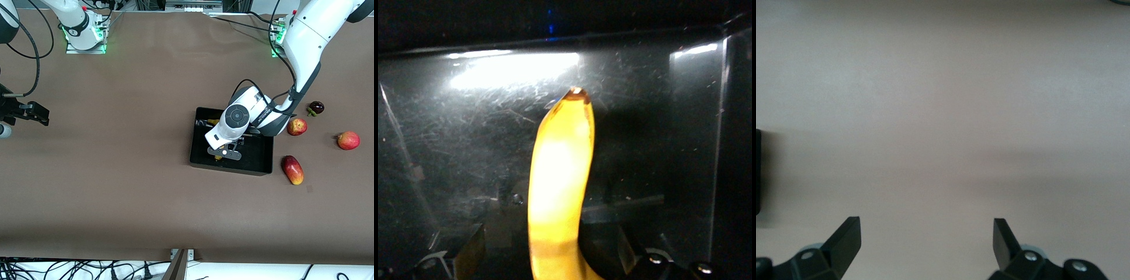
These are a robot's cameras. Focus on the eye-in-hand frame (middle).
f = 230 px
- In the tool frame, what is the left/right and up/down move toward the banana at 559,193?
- 0.006 m to the right / 0.035 m up.
